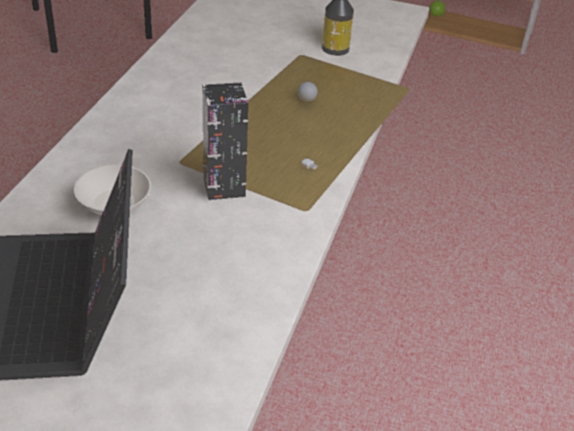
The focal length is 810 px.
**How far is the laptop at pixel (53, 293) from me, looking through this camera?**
1.28m from the camera.

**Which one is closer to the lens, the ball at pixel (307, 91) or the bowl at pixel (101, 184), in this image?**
The bowl is in front.

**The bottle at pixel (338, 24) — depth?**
Looks like 1.89m.

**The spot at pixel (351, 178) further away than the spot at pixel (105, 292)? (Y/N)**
Y

